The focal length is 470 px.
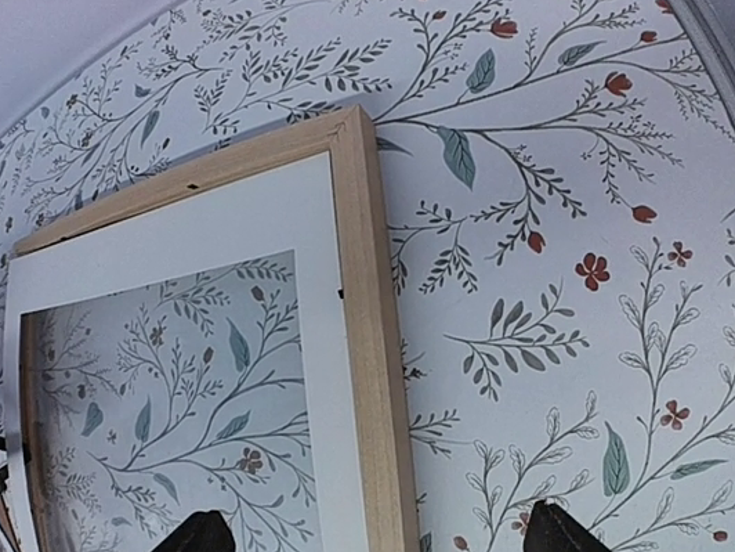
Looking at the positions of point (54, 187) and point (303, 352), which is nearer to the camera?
point (303, 352)

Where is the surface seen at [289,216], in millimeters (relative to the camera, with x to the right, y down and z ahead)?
(-43, -33, 258)

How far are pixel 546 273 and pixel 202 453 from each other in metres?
0.220

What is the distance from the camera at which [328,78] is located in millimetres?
279

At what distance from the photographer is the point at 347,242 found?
224mm

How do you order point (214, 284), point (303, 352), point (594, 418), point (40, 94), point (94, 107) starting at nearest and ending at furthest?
point (594, 418)
point (303, 352)
point (214, 284)
point (94, 107)
point (40, 94)

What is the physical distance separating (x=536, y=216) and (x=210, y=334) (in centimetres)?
19.6

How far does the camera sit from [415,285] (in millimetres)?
234

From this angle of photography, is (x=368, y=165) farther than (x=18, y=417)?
No

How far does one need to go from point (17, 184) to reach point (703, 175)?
1.937 feet

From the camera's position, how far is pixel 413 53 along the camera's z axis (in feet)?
0.856

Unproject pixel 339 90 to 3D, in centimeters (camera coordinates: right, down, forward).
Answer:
(-1.7, -11.3, 27.4)

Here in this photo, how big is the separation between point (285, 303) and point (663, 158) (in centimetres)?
21.7

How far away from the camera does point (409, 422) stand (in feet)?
0.730

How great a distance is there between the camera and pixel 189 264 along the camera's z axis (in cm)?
28.4

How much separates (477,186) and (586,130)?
66 millimetres

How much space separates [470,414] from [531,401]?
30 mm

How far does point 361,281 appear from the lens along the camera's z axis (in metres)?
0.218

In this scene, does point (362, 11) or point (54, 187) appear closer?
point (362, 11)

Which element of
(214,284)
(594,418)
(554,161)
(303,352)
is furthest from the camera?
(214,284)

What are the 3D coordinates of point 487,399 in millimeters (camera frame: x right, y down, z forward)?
(56, 58, 212)

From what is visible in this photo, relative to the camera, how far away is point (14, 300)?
12.90 inches

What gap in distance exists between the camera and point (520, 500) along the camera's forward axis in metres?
0.196
